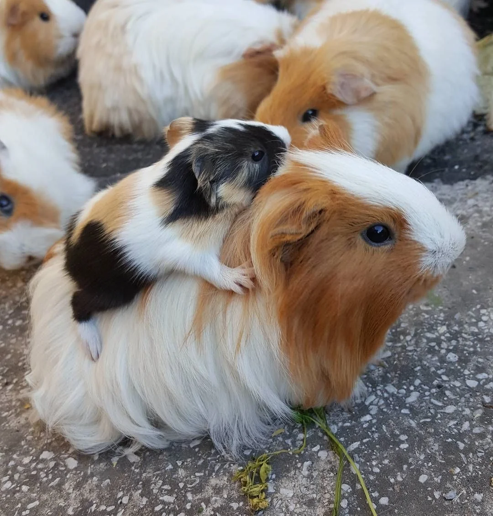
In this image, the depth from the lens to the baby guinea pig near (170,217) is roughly 34.0 centimetres.
